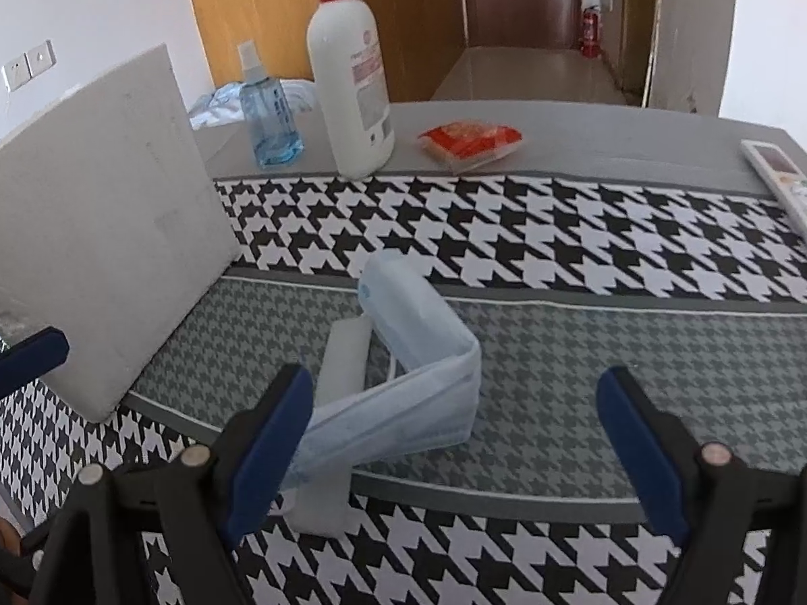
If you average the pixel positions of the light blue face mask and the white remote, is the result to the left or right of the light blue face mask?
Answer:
Right.
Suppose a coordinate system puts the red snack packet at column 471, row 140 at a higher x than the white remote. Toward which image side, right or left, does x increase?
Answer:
Left.
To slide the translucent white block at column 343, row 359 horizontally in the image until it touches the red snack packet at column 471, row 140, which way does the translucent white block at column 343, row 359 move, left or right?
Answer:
Right.
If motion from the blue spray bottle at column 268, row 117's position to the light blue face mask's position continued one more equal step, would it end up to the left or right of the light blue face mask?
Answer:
Right.
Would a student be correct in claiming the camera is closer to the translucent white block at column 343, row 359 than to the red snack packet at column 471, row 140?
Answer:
Yes.
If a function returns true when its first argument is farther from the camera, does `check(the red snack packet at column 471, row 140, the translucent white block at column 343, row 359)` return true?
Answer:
Yes.
